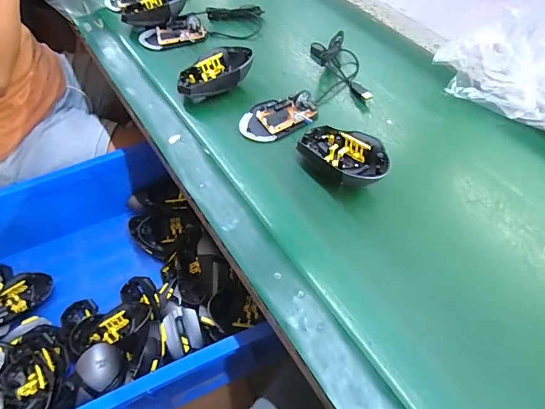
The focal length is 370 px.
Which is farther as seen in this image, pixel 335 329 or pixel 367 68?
pixel 367 68

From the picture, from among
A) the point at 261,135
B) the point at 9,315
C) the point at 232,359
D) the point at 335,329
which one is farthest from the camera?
the point at 9,315

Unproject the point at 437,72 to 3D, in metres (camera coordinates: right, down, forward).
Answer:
(0.247, -0.198, 0.559)

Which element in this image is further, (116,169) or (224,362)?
(116,169)

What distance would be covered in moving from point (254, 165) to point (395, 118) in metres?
0.214

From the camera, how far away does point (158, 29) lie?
2.110 feet

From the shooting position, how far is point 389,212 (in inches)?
17.44

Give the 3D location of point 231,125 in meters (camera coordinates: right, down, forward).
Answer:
(-0.059, -0.112, 0.530)

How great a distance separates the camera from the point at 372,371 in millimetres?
343

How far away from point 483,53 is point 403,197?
1.037 feet

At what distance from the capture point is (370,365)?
13.61 inches

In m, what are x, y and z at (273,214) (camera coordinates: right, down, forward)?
(0.002, 0.012, 0.447)

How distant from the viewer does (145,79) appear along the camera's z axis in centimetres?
58.2

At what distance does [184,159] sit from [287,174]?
0.137 metres

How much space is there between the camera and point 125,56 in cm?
61.4

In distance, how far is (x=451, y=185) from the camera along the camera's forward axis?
0.456 m

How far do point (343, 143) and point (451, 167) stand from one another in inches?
5.62

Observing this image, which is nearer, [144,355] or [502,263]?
[502,263]

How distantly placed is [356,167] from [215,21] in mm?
415

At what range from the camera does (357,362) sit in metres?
0.348

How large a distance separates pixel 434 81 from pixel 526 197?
21.6 cm

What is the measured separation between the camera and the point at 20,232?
77.0cm

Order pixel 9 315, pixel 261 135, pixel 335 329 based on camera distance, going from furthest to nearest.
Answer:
pixel 9 315 → pixel 261 135 → pixel 335 329
